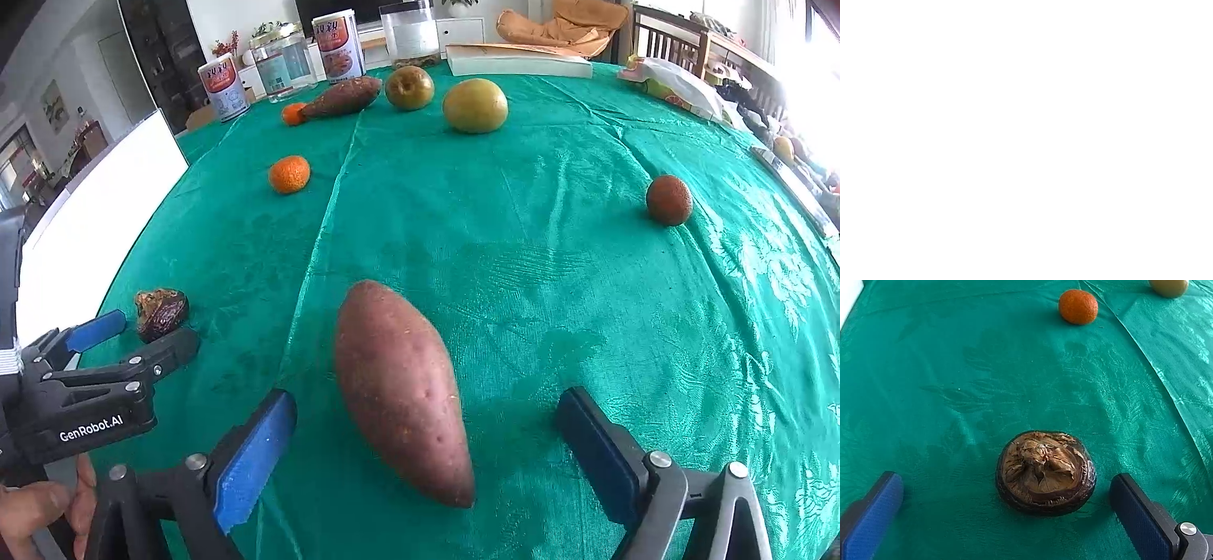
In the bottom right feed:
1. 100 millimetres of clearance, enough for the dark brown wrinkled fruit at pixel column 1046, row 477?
yes
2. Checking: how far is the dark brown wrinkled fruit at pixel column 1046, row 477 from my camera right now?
93 millimetres
